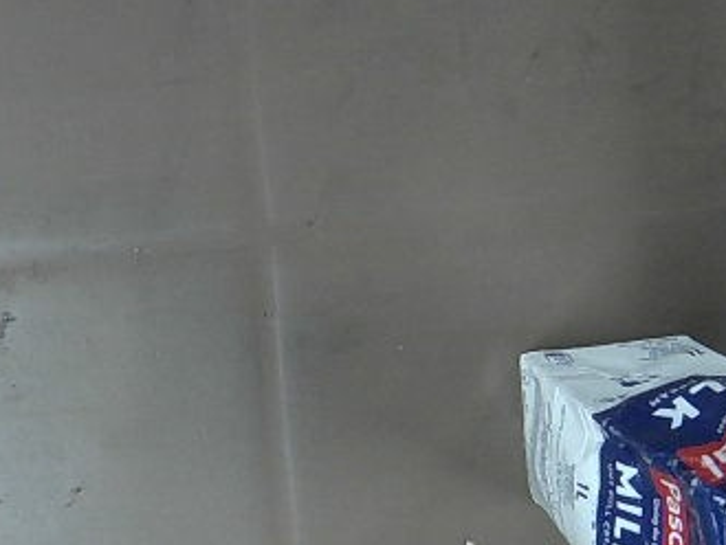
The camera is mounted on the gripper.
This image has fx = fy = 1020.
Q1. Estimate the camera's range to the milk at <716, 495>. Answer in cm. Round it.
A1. 28 centimetres

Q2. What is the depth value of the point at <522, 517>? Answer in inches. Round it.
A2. 19 inches

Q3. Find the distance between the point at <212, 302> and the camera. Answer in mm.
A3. 448 millimetres

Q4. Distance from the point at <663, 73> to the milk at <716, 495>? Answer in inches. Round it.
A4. 9 inches

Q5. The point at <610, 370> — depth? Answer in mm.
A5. 411 millimetres

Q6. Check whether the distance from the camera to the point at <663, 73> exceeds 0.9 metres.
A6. no

